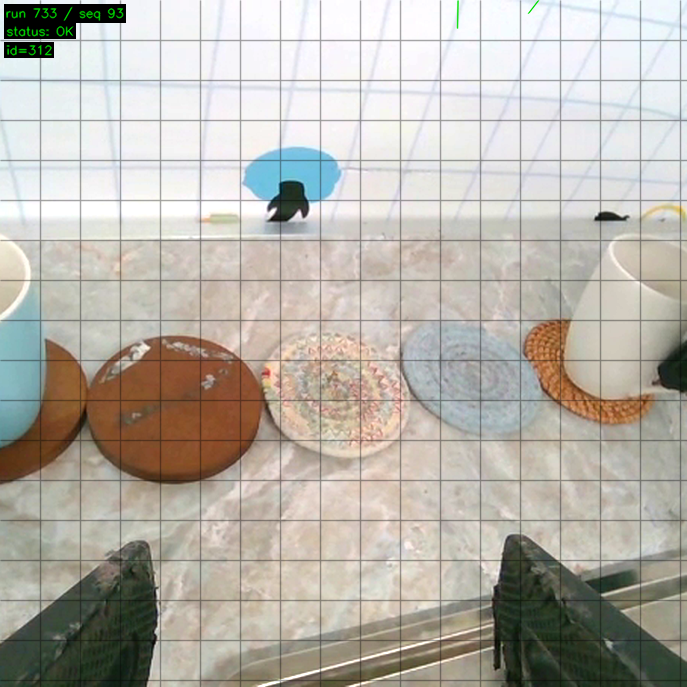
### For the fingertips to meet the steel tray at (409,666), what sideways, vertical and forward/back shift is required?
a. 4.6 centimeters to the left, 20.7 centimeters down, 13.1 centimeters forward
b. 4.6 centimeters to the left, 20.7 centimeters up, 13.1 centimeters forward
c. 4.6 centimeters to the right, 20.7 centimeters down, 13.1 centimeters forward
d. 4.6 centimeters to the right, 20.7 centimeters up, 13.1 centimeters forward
c.

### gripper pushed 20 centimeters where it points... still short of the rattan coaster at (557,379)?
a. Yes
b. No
a.

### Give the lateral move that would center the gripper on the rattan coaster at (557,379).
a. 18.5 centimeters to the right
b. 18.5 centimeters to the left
a.

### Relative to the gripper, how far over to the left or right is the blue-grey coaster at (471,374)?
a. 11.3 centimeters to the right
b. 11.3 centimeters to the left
a.

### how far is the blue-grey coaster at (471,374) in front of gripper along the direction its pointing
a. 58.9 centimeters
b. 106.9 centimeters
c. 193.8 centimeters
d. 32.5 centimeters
d.

